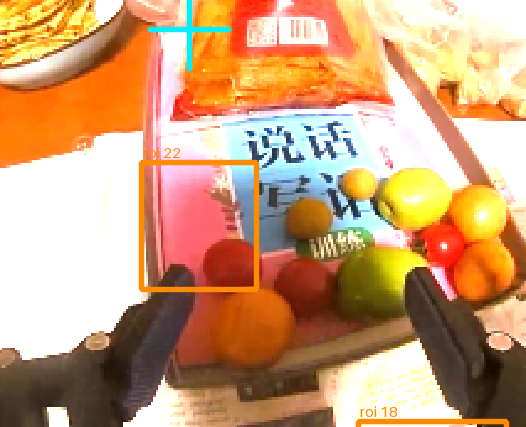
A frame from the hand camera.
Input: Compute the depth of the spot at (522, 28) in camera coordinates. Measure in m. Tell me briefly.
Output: About 0.222 meters.
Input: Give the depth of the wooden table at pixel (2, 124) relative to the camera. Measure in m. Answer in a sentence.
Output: The wooden table at pixel (2, 124) sits about 0.261 meters away.
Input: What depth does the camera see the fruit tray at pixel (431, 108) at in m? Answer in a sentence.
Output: I'd estimate 0.264 meters.
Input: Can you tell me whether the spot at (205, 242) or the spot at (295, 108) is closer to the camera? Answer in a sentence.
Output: The nearer one is the spot at (205, 242).
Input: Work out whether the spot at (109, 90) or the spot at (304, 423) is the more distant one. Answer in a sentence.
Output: The spot at (109, 90) is more distant.
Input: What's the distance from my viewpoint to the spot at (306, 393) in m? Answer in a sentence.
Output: It's about 0.175 meters away.
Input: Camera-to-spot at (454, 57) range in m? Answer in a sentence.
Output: It's about 0.283 meters away.
